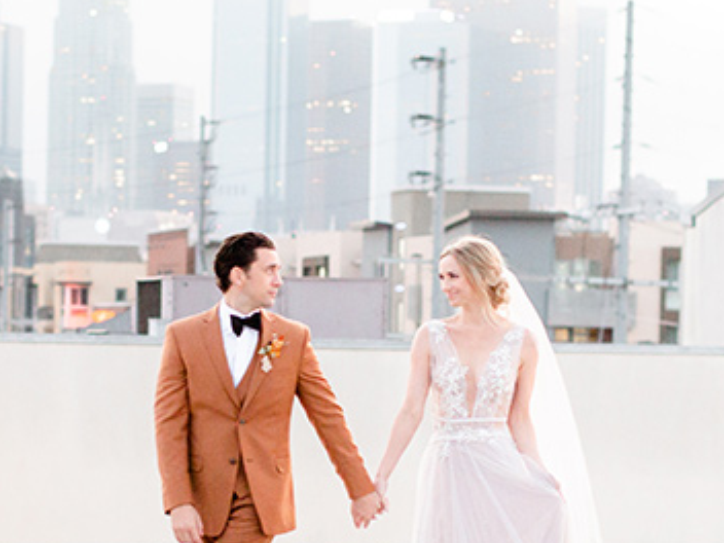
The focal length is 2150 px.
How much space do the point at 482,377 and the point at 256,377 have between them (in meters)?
0.97

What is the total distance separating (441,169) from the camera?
5779 cm

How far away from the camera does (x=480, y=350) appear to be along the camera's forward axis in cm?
856

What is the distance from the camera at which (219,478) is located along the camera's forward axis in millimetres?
8047

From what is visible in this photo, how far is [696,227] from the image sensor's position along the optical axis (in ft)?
116

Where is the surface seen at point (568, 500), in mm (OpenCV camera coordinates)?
(832, 922, 8611)

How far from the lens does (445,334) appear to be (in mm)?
8561

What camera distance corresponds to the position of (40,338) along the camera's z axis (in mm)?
20727

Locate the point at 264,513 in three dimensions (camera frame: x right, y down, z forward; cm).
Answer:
(-37, 91, 803)

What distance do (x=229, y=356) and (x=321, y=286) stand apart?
2261cm

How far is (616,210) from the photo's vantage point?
187 ft

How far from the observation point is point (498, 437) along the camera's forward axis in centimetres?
854

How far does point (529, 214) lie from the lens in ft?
237

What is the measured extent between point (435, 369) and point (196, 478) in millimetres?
1112

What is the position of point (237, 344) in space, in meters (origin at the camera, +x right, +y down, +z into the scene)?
(-0.47, 0.28, 8.16)
